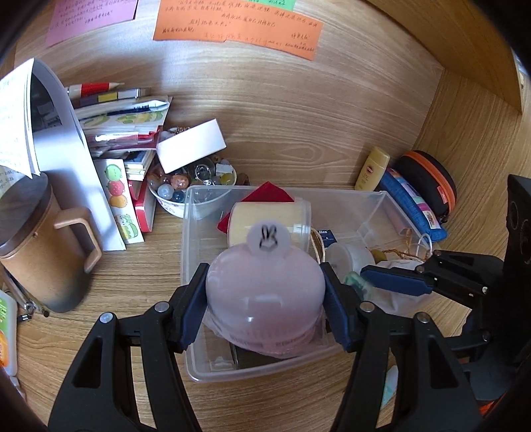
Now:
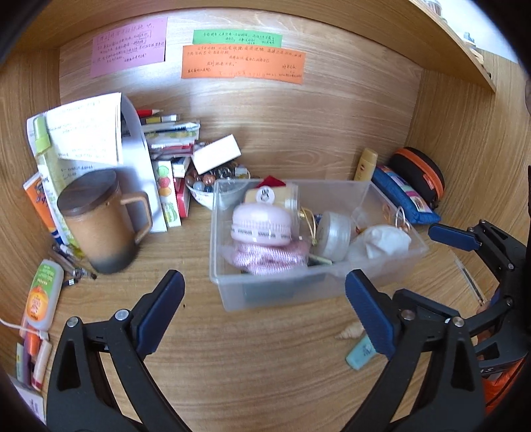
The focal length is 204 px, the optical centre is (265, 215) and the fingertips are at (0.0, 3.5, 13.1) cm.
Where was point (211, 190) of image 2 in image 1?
[183, 198]
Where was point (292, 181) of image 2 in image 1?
[296, 190]
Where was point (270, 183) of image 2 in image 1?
[267, 194]
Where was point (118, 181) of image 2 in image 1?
[52, 190]
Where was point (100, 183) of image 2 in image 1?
[28, 198]
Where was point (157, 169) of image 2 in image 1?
[105, 171]
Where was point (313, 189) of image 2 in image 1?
[321, 200]
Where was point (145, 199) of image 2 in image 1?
[86, 222]
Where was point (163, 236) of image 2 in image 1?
[121, 257]
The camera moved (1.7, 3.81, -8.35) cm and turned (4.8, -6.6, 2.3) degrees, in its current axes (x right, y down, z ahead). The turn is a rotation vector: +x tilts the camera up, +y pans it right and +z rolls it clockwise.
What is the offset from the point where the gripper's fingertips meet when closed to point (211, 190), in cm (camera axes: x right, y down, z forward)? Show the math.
Same point in image 1: (183, 198)
Lens distortion: small
Corrected for the turn = (183, 198) rotated by (-4.8, 6.6, -2.3) degrees = (209, 218)
Shift in y = 218 − 190 = 28 px
Pixels from centre = 218 − 215 = 3 px
Depth = (focal length × move down − pixels from centre × move ahead) ÷ shift = (204 × 3.81 − 3 × (-8.35)) ÷ 28 = (777.24 − (-25.05)) ÷ 28 = 802.29 ÷ 28 = 28.7 cm
Right of the camera ≈ -7.7 cm
Down from the camera ≈ -3.6 cm
Offset = (right, down, depth) − fingertips = (-7.7, -3.6, 28.7) − (0.0, 3.5, 13.1) = (-7.7, -7.1, 15.6) cm
Between the fingers? no
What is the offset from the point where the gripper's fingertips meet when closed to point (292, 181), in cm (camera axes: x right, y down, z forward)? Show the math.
Same point in image 1: (296, 190)
Lens distortion: small
Corrected for the turn = (296, 190) rotated by (-4.8, 6.6, -2.3) degrees = (320, 205)
Shift in x = 320 − 292 = 28 px
Pixels from centre = 320 − 265 = 55 px
Depth = (focal length × move right − pixels from centre × move ahead) ÷ shift = (204 × 1.7 − 55 × (-8.35)) ÷ 28 = (346.8 − (-459.25)) ÷ 28 = 806.05 ÷ 28 = 28.8 cm
Right of the camera = (x − centre x) × depth ÷ focal length = (292 − 265) × 28.8 ÷ 204 = 3.8 cm
Down from the camera = (y − centre y) × depth ÷ focal length = (181 − 215) × 28.8 ÷ 204 = -4.8 cm
Offset = (right, down, depth) − fingertips = (3.8, -4.8, 28.8) − (0.0, 3.5, 13.1) = (3.8, -8.3, 15.7) cm
Between the fingers? no
